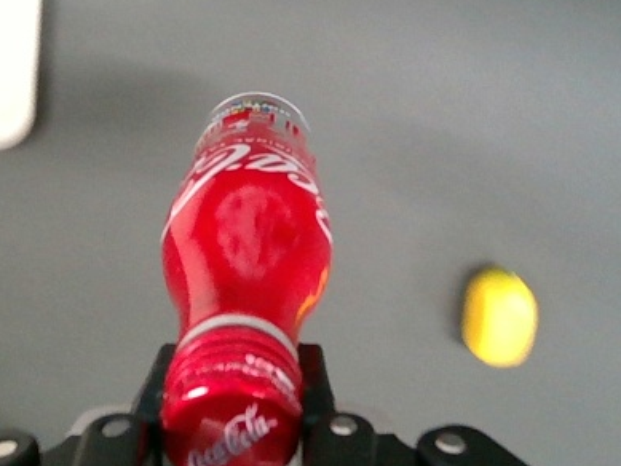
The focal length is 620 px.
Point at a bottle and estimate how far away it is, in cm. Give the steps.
Location: (245, 235)
Edge pixels: (167, 289), (321, 291)
Apparent size = √((321 − 167)² + (291 − 289)²) = 154 px
Real size ≈ 4.1 cm
Distance = focal length × real size ÷ apparent size = 620 × 4.1 ÷ 154 = 16.5 cm
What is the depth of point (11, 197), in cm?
48.3
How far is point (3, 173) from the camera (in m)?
0.476
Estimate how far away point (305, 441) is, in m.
0.114
